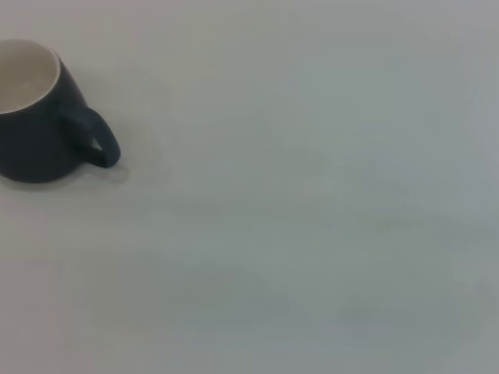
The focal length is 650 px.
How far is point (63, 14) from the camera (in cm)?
65.7
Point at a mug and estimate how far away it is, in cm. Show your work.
Position in the image: (41, 131)
Opposite edges: (50, 49), (50, 180)
Span in the image = 180 - 49 = 131 px
True span: about 11.0 cm
Depth = focal length * true span / span in the image = 650 * 11.0 / 131 = 54.6 cm
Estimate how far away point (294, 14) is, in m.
0.662
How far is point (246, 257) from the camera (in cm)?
52.8
